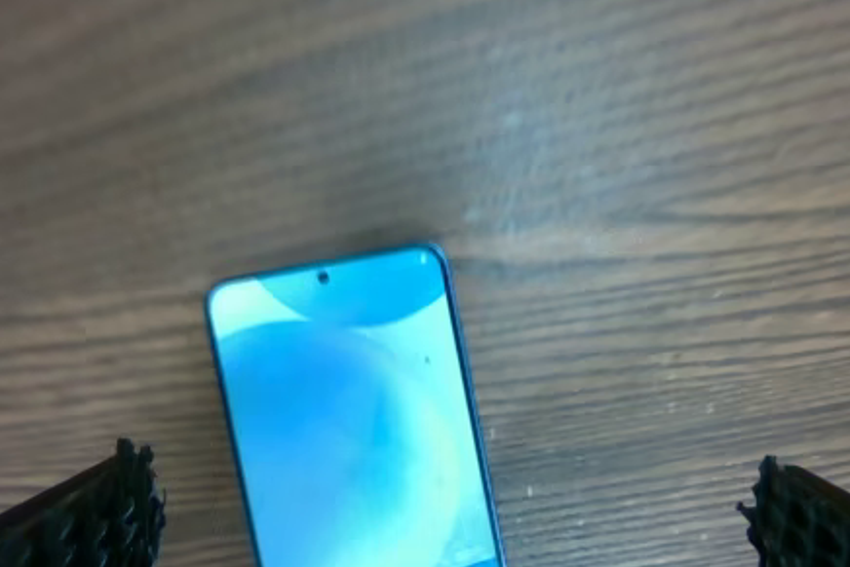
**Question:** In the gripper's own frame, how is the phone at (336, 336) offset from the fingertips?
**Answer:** You'd move 1.5 inches to the left, 1.2 inches down and 3.6 inches forward.

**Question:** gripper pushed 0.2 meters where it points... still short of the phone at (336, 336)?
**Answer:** No

